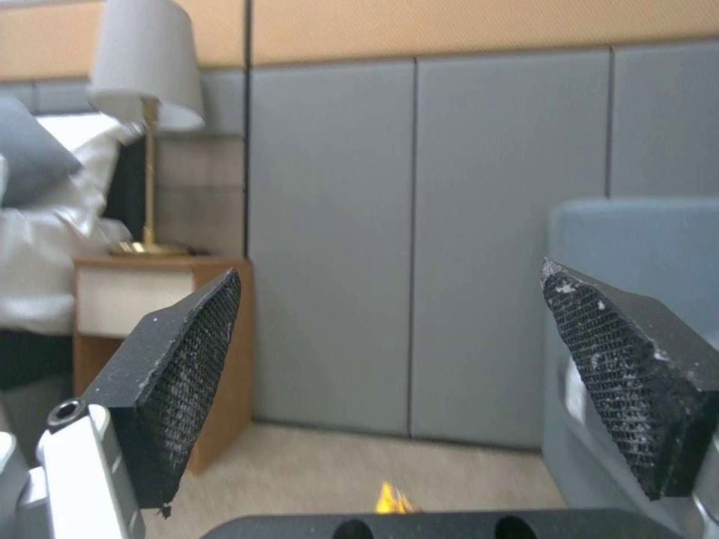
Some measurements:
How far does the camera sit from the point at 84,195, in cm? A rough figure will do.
107

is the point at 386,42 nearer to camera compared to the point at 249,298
Yes.

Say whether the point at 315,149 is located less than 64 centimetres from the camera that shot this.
No.

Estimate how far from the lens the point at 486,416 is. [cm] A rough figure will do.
107

